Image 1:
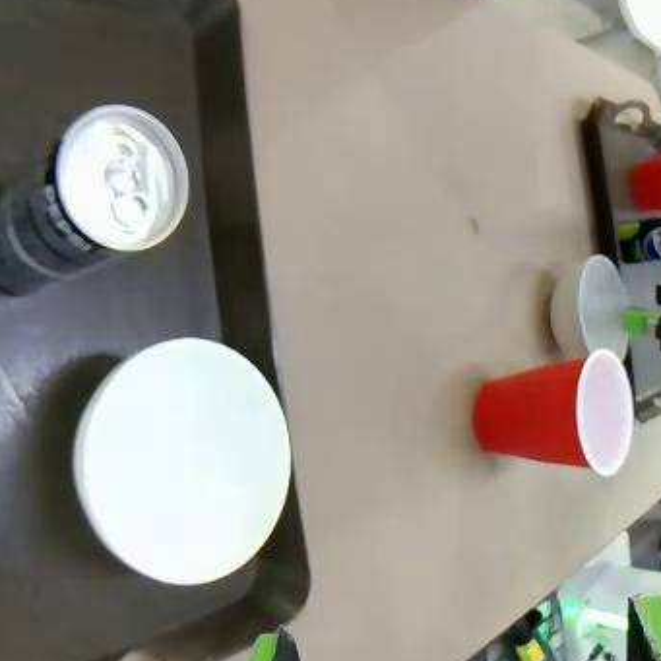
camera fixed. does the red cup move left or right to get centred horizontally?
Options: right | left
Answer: left
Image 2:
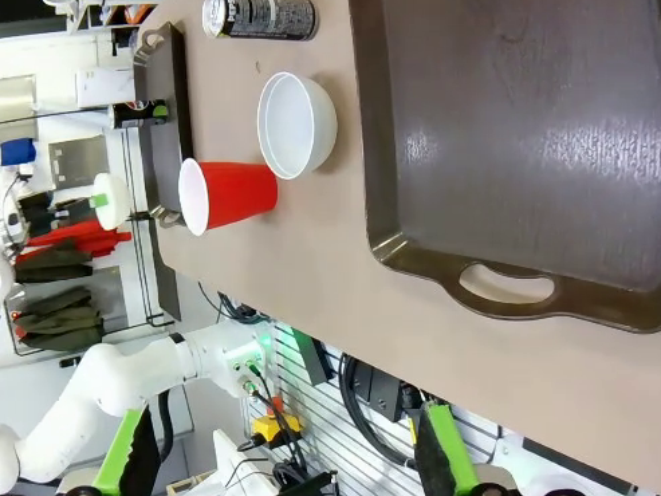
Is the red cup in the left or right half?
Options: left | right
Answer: left
